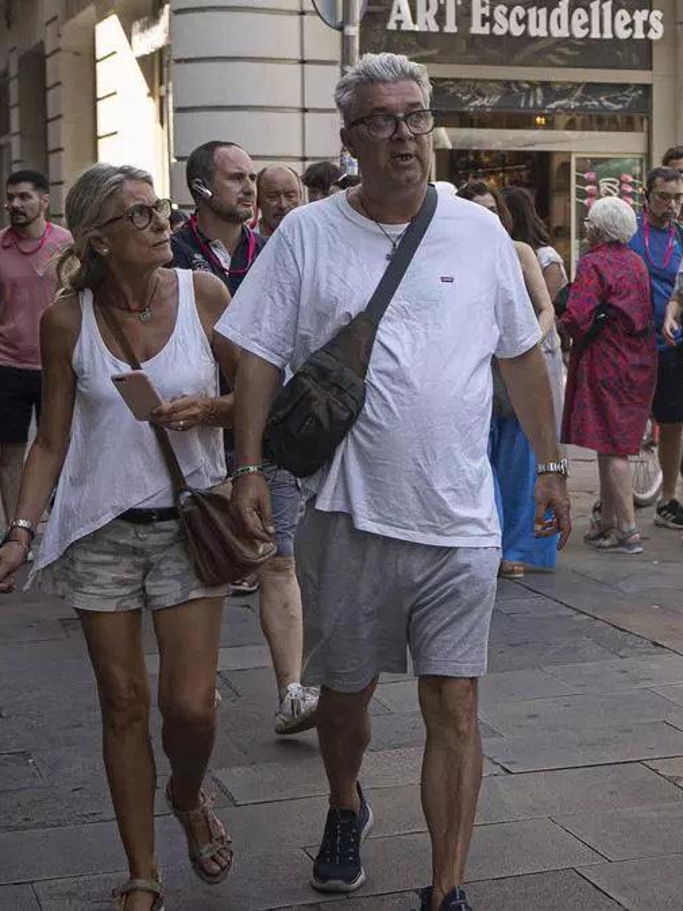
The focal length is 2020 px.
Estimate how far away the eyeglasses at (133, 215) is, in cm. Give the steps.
Opposite edges: (94, 227), (173, 207)
Real span ≈ 18.6 cm
Span in pixels = √((173 - 94)² + (227 - 207)²) = 81 px
Distance from the camera = focal length · real span / span in pixels = 2020 · 18.6 / 81 = 463.9 cm
